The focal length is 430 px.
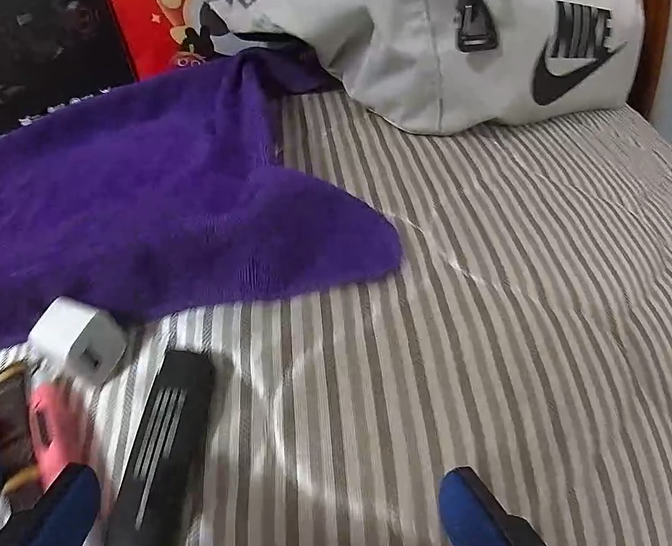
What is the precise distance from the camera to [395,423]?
0.14 meters

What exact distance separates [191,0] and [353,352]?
0.987 ft

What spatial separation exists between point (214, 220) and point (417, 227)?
9.7 centimetres

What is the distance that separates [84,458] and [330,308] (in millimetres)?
113

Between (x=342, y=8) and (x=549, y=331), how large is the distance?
206 millimetres

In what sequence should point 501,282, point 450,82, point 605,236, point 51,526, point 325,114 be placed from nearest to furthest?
1. point 51,526
2. point 501,282
3. point 605,236
4. point 450,82
5. point 325,114

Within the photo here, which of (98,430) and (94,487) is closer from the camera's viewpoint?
(94,487)

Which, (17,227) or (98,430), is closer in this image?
(98,430)

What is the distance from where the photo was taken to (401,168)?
0.24 meters

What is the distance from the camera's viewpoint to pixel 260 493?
0.12 meters

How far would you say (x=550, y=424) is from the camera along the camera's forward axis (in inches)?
5.21

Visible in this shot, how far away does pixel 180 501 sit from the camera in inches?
4.55

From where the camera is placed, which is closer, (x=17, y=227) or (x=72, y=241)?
(x=72, y=241)

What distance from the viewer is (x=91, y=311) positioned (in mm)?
145

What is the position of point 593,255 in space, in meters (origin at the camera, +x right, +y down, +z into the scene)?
(0.130, -0.014, 0.188)

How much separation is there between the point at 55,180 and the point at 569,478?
13.64 inches

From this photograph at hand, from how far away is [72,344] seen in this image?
13.4 cm

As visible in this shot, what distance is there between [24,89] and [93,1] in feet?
0.38

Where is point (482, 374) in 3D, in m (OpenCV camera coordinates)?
(0.055, 0.035, 0.147)

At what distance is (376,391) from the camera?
14.5 cm

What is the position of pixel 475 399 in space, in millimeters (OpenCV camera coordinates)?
(50, 43, 141)

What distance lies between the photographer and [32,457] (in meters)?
0.12

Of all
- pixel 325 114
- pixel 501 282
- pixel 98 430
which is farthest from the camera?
pixel 325 114
